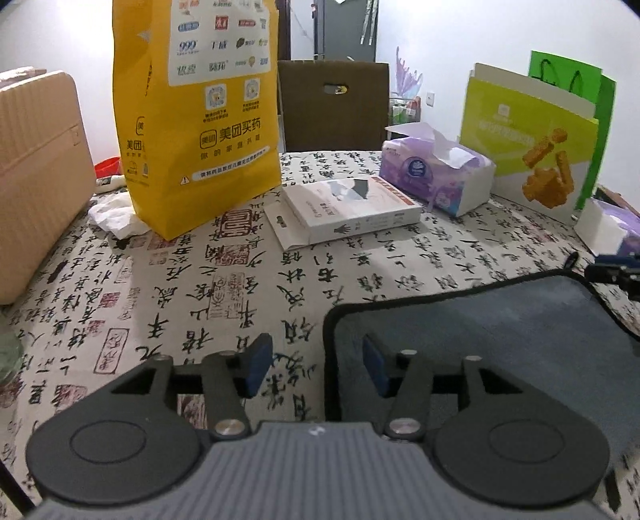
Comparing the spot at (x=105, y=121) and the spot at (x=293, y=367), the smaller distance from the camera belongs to the spot at (x=293, y=367).
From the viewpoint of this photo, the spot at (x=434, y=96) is 1528 millimetres away.
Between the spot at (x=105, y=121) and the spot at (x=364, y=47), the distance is 2484 millimetres.
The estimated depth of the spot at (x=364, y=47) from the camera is 2284 millimetres.
